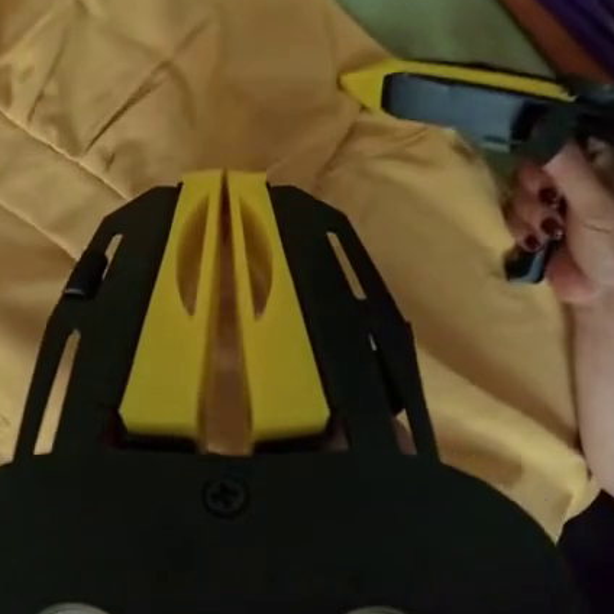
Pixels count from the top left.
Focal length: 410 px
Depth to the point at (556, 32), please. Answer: About 0.380m.
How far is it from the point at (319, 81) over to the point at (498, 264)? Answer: About 0.194m.
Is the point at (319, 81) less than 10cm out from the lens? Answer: No.
